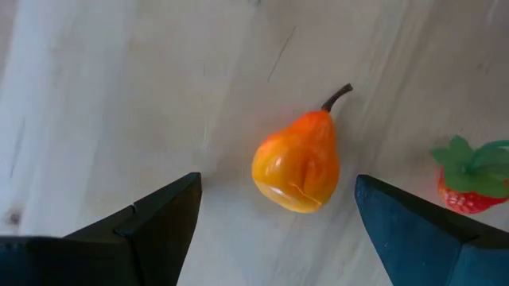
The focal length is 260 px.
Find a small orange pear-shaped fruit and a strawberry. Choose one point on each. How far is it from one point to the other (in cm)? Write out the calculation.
Small orange pear-shaped fruit: at (296, 161), depth: about 8.2 cm
Strawberry: at (474, 174), depth: about 9.4 cm
Difference across the image: about 6.8 cm
Depth difference = 9.4 - 8.2 = 1.2 cm
Distance = sqrt(difference across the image^2 + depth difference^2) = sqrt(6.8^2 + 1.2^2) = 6.9 cm
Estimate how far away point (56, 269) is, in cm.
3.8
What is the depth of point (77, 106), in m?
0.106
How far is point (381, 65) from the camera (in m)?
0.103
